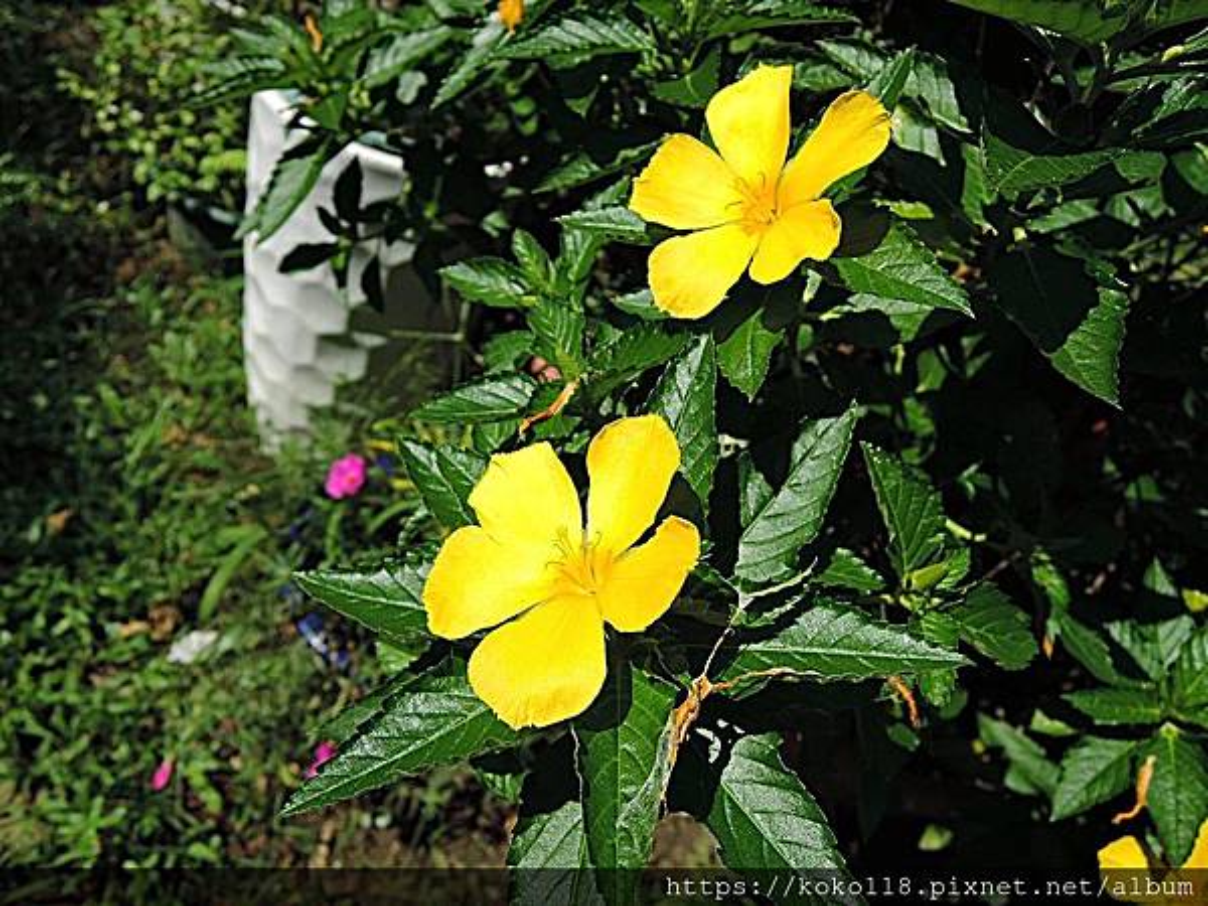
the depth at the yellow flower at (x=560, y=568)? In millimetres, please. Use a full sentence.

Measured from the camera, the yellow flower at (x=560, y=568) is 366 millimeters away.

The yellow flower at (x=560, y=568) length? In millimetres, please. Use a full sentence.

The real-world length of the yellow flower at (x=560, y=568) comes to approximately 60 millimeters.

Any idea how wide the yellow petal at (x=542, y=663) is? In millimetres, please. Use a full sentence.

For the yellow petal at (x=542, y=663), the width is 25 millimeters.

